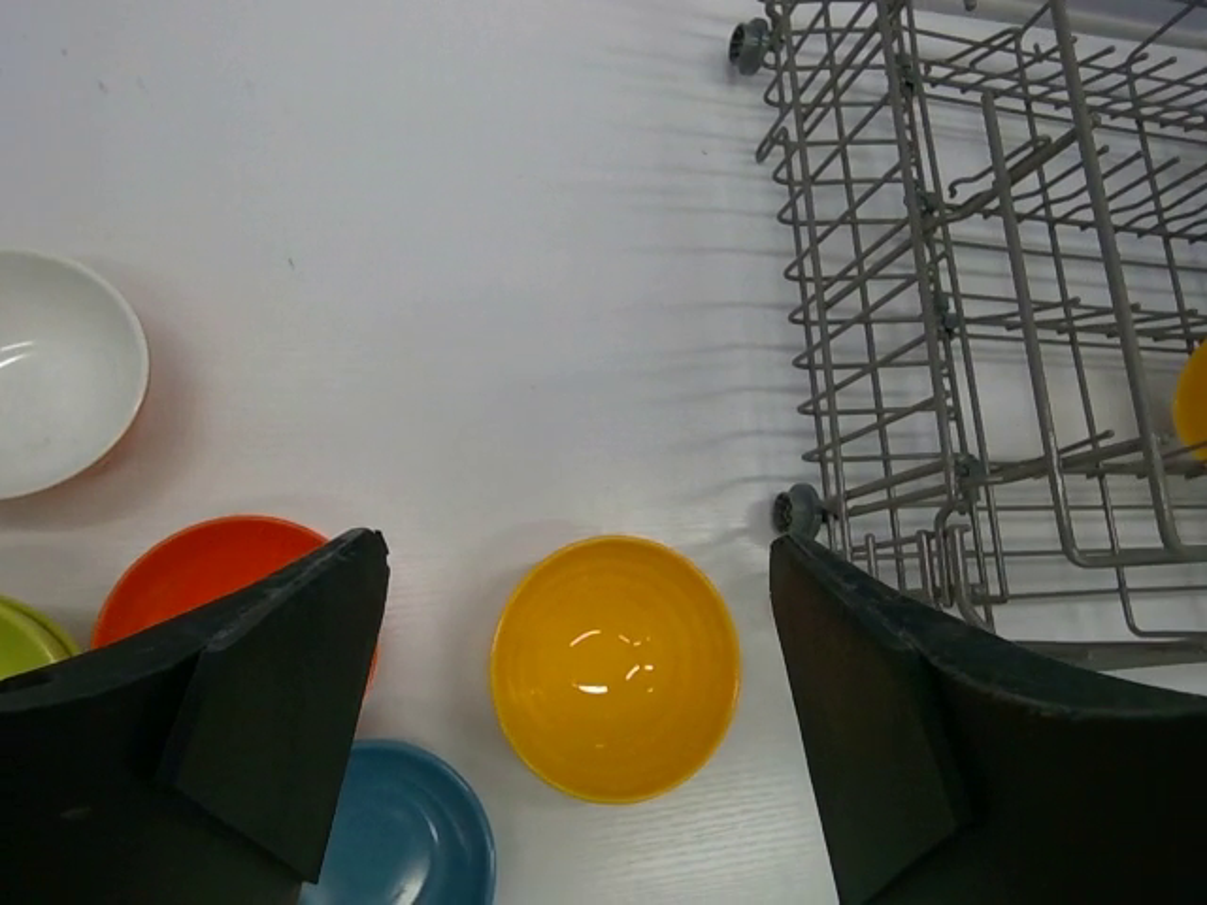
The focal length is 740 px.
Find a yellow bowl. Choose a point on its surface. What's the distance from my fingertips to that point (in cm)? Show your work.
Where the fingertips would meet: pixel (579, 543), depth ≈ 14.9 cm
Yellow bowl: pixel (613, 658), depth ≈ 38.2 cm
Ahead = object depth − fingertip depth = 38.2 − 14.9 = 23.3 cm
Right of the fingertips ≈ 0.8 cm
Down from the fingertips ≈ 8.5 cm
Total distance = √(ahead² + right² + down²) = √(23.3² + 0.8² + 8.5²) = 24.8 cm
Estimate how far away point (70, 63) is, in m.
0.40
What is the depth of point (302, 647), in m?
0.11
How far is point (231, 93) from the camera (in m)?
0.42
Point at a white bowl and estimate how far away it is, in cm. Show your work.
Location: (72, 344)
Edges: (74, 263), (74, 474)
Span in pixels = 474 − 263 = 211 px
True span ≈ 9.8 cm
Distance from the camera = focal length × true span ÷ span in pixels = 740 × 9.8 ÷ 211 = 34.4 cm
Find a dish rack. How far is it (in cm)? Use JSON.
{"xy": [1062, 296], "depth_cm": 51.6}
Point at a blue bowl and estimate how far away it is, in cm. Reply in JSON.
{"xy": [412, 839], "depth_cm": 34.8}
